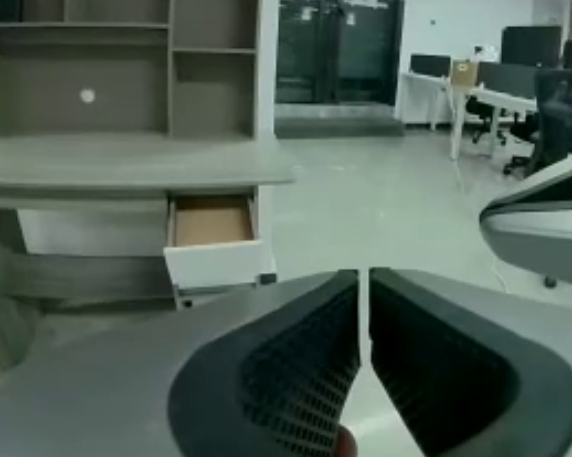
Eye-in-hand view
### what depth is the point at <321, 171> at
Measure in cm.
It's 259.9 cm away.

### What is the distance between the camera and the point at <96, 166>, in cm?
Somewhere near 76.6 cm.

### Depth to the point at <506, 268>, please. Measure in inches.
Somewhere near 59.1 in.

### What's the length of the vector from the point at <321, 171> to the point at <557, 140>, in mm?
1715 mm or so.

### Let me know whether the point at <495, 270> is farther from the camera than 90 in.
no

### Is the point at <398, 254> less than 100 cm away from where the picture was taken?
no

